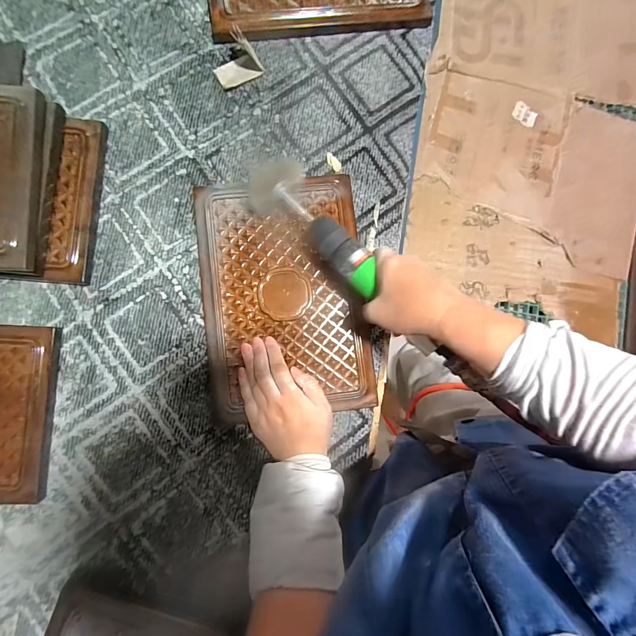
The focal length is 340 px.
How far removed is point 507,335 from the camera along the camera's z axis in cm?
27.0

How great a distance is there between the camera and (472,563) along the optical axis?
0.198m

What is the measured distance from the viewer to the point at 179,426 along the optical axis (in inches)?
17.21

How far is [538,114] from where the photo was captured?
1.483 m

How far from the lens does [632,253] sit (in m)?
1.473

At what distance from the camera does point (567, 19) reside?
1.477m

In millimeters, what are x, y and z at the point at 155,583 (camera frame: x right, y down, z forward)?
(-204, 334, 422)

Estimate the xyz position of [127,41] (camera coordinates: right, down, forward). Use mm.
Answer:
(-263, -383, 463)

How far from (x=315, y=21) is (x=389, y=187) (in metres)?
0.261

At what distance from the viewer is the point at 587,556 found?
167 millimetres

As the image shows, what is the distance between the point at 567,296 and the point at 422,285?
1.486m

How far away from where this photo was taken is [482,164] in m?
1.455

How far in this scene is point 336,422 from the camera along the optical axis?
0.447m

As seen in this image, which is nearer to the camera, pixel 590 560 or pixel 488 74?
pixel 590 560

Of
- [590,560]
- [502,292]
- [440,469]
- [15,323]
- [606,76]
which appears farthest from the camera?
[606,76]

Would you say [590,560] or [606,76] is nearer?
[590,560]

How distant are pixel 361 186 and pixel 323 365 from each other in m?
0.257

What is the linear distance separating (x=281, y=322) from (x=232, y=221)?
0.485 feet

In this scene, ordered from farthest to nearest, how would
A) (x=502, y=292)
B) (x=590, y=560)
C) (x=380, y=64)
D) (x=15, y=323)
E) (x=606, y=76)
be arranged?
(x=606, y=76)
(x=502, y=292)
(x=380, y=64)
(x=15, y=323)
(x=590, y=560)

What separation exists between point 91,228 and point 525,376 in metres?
0.514

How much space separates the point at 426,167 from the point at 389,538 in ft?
4.726

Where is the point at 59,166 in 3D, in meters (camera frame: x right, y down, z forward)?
(-0.324, -0.190, 0.421)

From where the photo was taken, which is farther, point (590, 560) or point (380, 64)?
point (380, 64)
